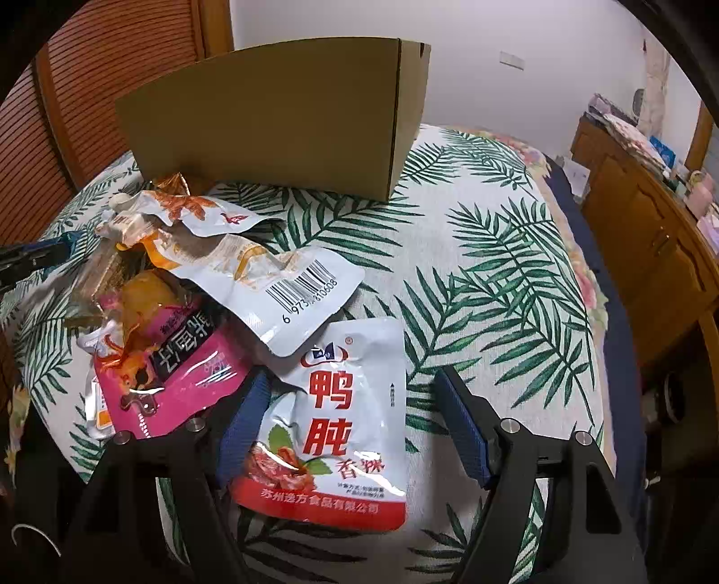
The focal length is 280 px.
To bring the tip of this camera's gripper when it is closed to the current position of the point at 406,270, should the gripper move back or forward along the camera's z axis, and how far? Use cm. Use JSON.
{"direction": "forward", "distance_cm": 3.2}

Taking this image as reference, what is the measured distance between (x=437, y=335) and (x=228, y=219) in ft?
0.455

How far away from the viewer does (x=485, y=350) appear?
5.11 inches

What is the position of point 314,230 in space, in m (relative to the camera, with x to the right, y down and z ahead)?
(-0.025, -0.045, 0.181)

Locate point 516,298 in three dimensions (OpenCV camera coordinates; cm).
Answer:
(10.1, 0.0, 14.9)

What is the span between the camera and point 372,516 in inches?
3.07

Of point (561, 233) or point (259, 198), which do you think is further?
point (561, 233)

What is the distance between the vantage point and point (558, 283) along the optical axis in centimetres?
15.6

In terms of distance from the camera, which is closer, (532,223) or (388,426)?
(388,426)

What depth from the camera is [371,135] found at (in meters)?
0.157

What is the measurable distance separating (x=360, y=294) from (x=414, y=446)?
0.273ft

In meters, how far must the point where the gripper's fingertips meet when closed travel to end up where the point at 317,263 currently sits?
0.057

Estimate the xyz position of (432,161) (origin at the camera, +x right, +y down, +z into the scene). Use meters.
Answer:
(0.082, -0.140, 0.251)

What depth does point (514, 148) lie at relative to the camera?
89.7 centimetres

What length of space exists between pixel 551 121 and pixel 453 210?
2.034 m

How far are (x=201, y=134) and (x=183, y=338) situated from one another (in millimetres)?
182

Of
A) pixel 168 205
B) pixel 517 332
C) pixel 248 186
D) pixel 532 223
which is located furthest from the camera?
pixel 248 186

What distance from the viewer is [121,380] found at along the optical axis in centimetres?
9.1

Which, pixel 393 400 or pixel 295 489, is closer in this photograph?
pixel 295 489

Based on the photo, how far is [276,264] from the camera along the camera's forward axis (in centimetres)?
12.4

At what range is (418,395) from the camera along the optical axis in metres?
0.118

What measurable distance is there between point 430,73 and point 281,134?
1.837 meters

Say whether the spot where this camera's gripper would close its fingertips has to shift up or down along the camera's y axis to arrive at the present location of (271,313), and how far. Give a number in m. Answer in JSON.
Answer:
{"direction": "up", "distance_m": 0.030}

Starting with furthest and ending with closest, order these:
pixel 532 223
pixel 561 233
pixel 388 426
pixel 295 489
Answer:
1. pixel 561 233
2. pixel 532 223
3. pixel 388 426
4. pixel 295 489

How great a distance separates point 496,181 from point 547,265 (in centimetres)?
11.7

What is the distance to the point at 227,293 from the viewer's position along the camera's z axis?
0.359 ft

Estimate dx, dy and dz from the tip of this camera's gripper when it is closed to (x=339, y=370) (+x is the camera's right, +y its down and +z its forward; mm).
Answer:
(-6, -6, -16)
